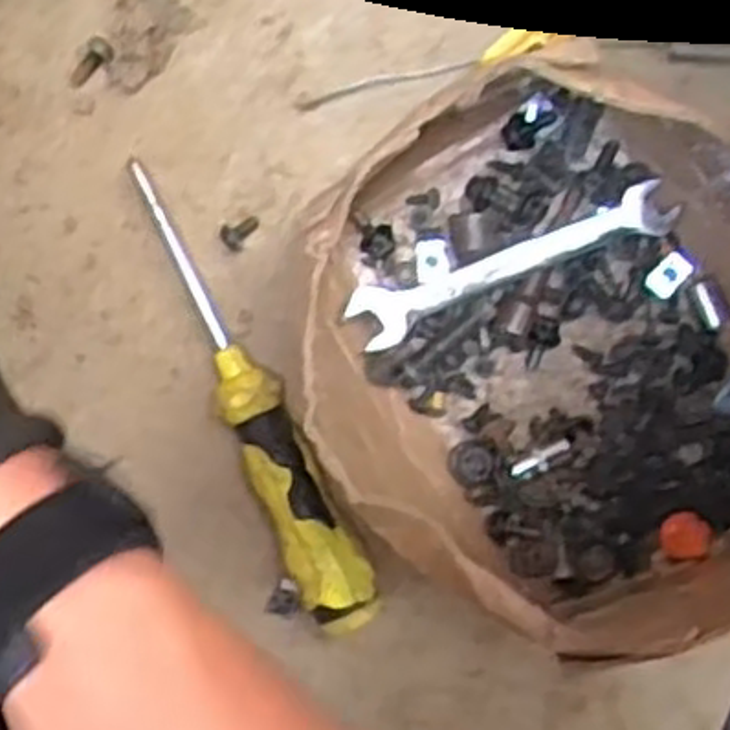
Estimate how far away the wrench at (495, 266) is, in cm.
48.3
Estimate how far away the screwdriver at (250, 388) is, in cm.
49.3
